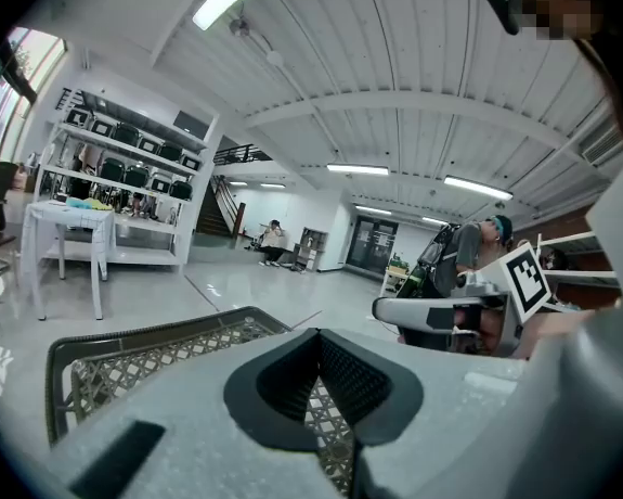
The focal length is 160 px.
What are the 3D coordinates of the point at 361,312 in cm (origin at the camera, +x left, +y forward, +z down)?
(-87.6, 271.3, 112.8)

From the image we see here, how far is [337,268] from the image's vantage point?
5.80 m

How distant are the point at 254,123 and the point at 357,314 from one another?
3.96m

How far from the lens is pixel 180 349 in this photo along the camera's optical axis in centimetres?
30.9

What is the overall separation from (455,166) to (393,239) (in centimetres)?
314.5

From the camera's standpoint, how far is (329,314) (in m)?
2.42

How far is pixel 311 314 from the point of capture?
7.504 feet

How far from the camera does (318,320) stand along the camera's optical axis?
2.13 meters

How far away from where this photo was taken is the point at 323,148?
327.2 centimetres

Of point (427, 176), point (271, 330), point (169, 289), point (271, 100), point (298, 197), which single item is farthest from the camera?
point (298, 197)

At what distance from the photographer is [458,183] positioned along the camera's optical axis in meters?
2.09

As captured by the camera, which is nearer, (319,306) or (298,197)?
(319,306)

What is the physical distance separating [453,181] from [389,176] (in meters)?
1.52

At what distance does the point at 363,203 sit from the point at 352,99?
12.744ft

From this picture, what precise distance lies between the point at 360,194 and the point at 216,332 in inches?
222.29

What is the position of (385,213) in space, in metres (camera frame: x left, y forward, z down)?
(-2.430, 5.044, -1.208)

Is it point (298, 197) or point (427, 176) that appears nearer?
point (427, 176)

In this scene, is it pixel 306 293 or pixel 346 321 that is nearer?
pixel 346 321

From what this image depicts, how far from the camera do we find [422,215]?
179.49 inches

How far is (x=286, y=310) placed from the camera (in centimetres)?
218.8

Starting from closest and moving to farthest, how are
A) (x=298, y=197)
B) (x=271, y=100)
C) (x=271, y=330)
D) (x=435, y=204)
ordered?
1. (x=271, y=330)
2. (x=271, y=100)
3. (x=435, y=204)
4. (x=298, y=197)

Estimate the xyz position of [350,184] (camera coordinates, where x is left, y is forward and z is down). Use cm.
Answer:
(-118.1, 471.6, -197.7)

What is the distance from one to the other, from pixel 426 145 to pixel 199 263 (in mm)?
4625
